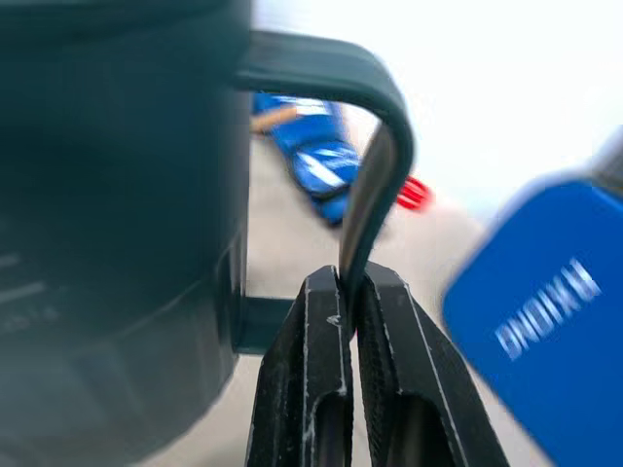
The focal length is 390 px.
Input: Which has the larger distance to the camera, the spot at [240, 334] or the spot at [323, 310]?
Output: From the camera's viewpoint, the farther of the spot at [240, 334] and the spot at [323, 310] is the spot at [240, 334].
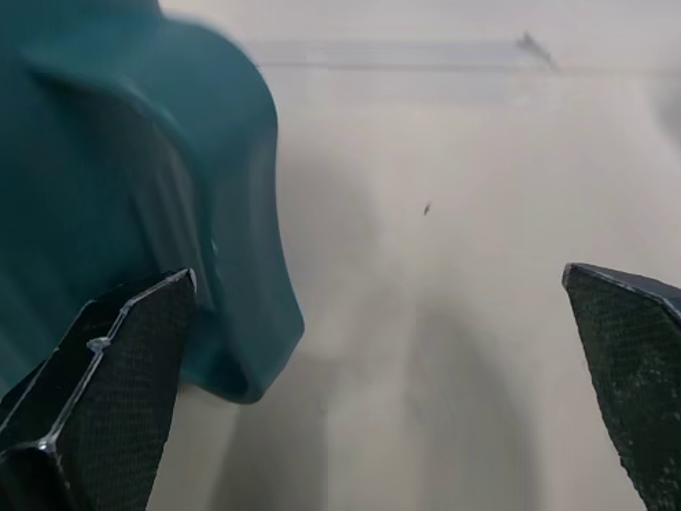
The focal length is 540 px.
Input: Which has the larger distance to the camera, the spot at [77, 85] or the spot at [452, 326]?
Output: From the camera's viewpoint, the farther of the spot at [77, 85] and the spot at [452, 326] is the spot at [452, 326].
